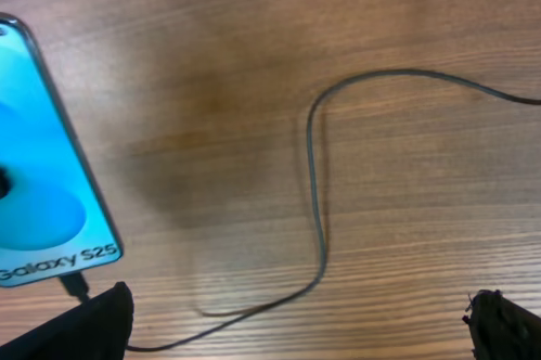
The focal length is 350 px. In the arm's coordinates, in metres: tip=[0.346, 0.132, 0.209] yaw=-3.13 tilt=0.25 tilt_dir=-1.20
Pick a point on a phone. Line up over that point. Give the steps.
Phone: at (37, 228)
Spot straight below the gripper: (325, 168)
Offset right in the picture: about -0.147 m
Offset up in the picture: about -0.010 m
Picture right, in the arm's axes = (cos(yaw), sin(yaw)) = (cos(-3.13), sin(-3.13)) = (-1.000, -0.012)
Picture up, in the arm's axes = (-sin(yaw), cos(yaw)) = (0.012, -1.000)
Move = offset right * picture right + offset up * picture up = -0.147 * (-1.000, -0.012) + (-0.010) * (0.012, -1.000) = (0.147, 0.012) m
Goal = tip + move = (0.346, 0.132) + (0.147, 0.012) = (0.493, 0.144) m
Distance to move = sqrt(0.147^2 + 0.012^2) = 0.147 m
Lined up before moving (within 0.02 m)? 0.147 >= 0.02, so no
